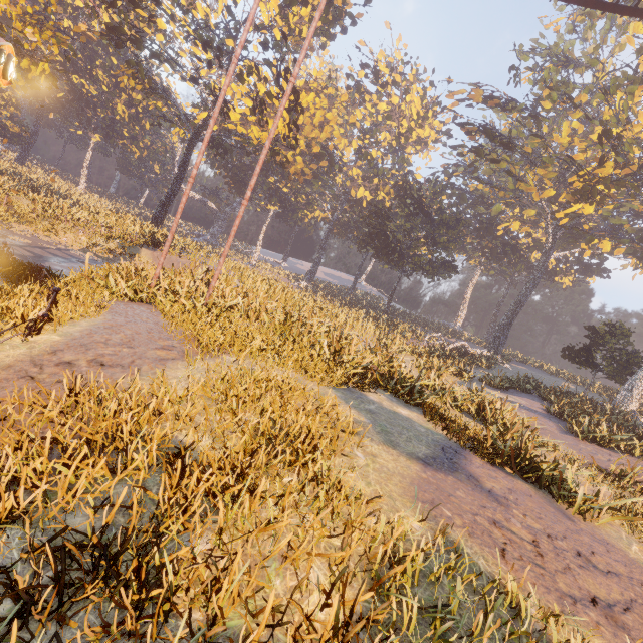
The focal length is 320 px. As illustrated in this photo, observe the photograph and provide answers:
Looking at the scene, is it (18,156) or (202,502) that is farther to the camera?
(18,156)

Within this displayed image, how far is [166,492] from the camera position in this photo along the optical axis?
3092 millimetres

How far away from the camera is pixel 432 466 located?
632 cm

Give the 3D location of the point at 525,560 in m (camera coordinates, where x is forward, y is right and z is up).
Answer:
(4.57, 2.91, -3.39)

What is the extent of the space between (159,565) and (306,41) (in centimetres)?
1286

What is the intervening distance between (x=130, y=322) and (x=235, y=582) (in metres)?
7.26

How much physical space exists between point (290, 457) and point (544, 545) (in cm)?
451

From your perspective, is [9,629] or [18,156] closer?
[9,629]

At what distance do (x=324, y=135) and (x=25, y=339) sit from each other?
35383mm

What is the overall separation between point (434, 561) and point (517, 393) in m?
20.8

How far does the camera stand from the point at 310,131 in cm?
3556

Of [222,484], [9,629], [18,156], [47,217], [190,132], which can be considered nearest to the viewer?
[9,629]

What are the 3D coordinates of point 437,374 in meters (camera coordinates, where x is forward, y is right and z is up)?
(13.96, 5.04, -2.29)

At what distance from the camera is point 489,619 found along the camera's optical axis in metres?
2.95

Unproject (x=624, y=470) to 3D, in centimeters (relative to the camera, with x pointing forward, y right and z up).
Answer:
(1016, 958, -472)

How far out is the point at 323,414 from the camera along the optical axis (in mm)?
6527

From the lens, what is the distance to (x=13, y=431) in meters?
3.49

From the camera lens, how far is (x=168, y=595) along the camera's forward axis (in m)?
2.49

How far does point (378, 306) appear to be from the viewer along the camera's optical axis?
53.6 metres

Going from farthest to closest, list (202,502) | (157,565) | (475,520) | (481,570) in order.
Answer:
(475,520) > (481,570) > (202,502) > (157,565)

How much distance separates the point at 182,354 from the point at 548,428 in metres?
14.9

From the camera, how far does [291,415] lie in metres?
5.93

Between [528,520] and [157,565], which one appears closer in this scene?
[157,565]
